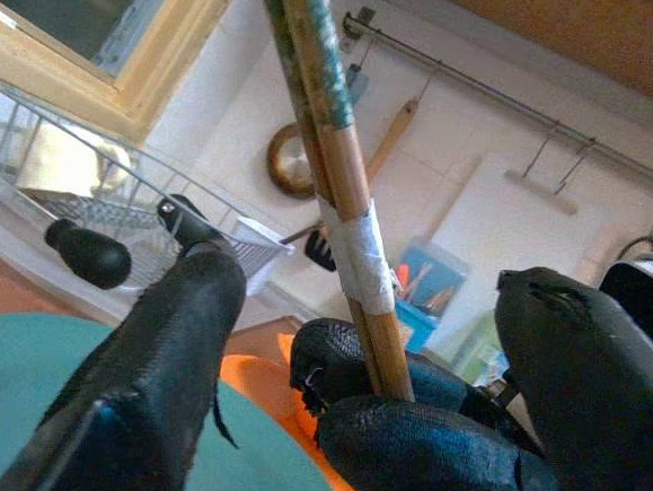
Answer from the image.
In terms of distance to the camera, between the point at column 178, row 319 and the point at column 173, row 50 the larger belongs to the point at column 173, row 50.
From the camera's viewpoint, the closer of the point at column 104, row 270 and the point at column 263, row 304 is the point at column 104, row 270.
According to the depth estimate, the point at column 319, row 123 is 0.075 m from the camera.
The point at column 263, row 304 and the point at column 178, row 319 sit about 0.666 m from each other.
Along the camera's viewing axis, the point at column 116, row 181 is 0.486 m out.
